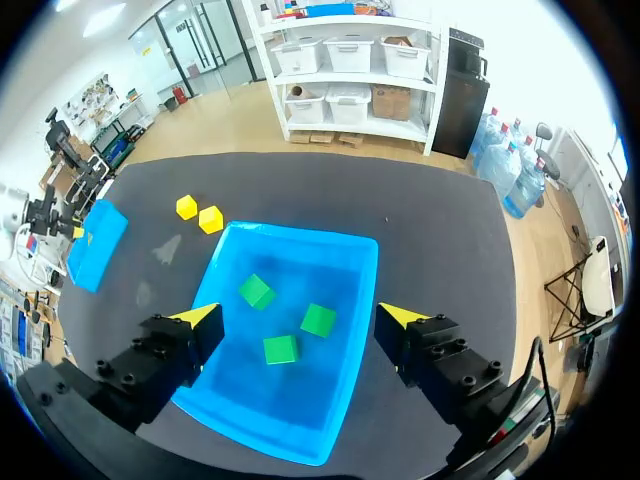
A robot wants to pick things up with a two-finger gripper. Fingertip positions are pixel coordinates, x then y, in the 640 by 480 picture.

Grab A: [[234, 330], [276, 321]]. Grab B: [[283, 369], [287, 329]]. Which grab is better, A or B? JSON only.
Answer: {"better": "B", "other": "misses"}

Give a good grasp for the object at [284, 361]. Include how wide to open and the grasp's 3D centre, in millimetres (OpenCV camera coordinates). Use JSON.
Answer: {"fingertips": [[263, 353], [310, 344]], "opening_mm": 57, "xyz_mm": [-25, 133, 216]}

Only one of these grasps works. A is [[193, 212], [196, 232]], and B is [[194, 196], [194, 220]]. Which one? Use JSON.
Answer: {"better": "B", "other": "finger_hits_object"}

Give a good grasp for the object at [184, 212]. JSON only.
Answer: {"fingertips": [[176, 219], [204, 198]]}

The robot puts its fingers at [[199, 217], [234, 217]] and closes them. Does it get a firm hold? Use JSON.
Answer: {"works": true}

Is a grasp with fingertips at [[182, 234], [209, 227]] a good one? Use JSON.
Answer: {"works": false, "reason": "finger_hits_object"}

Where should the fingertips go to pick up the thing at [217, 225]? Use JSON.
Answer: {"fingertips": [[196, 229], [233, 215]]}

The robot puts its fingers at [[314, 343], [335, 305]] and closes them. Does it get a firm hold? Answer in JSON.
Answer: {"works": true}

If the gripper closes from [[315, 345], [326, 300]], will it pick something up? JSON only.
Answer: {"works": true}

